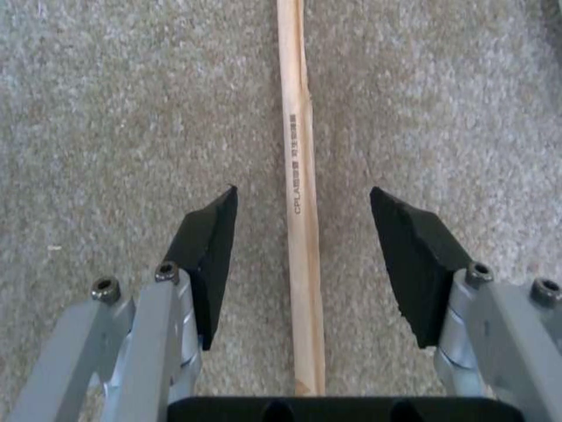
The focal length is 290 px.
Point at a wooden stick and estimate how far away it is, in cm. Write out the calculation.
Location: (298, 147)
Endpoints: (286, 198), (316, 196)
Span in pixels = √((316 - 286)² + (198 - 196)²) = 30 px
True span ≈ 1.4 cm
Depth = focal length · true span / span in pixels = 290 · 1.4 / 30 = 13.5 cm
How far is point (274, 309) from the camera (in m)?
0.15
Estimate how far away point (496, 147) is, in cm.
15.5
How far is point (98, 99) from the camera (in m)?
0.15
